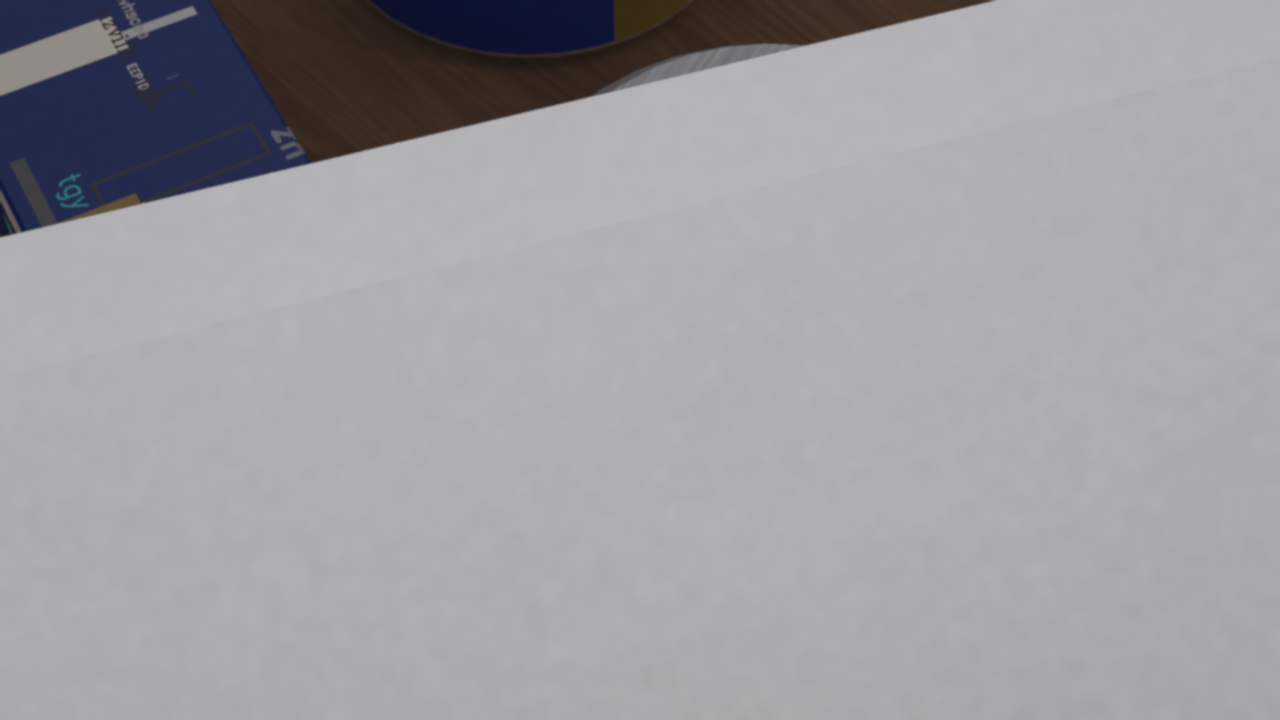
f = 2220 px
Query: The spot at pixel (830,381) and the spot at pixel (290,348): which is further from the camera?
Result: the spot at pixel (830,381)
Query: For this image, determine the depth of the spot at pixel (393,68). No need to be exact.
Result: roughly 45 centimetres
Query: Could you tell me how far apart the spot at pixel (393,68) and the spot at pixel (830,381) really are? No need to be exact.
Result: roughly 30 centimetres
Query: The spot at pixel (362,415) is how far from the camera? No need to be exact.
Result: roughly 14 centimetres
Query: How far from the camera would you say the spot at pixel (460,169) is? No need to be exact.
Result: roughly 14 centimetres
Query: The spot at pixel (362,415) to the spot at pixel (290,348), how far? No need to be exact.
Result: roughly 1 centimetre
